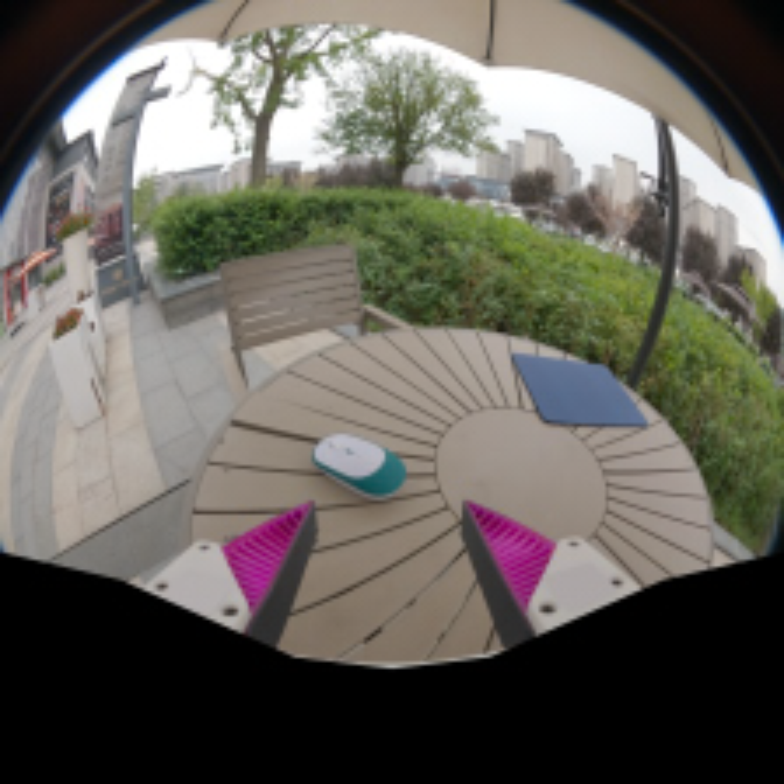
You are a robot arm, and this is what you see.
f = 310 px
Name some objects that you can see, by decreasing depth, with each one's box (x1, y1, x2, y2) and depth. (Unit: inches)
- wooden slatted chair: [220, 245, 410, 385], 34.4 in
- dark blue mouse pad: [511, 354, 648, 427], 18.7 in
- white and teal mouse: [312, 434, 406, 500], 11.5 in

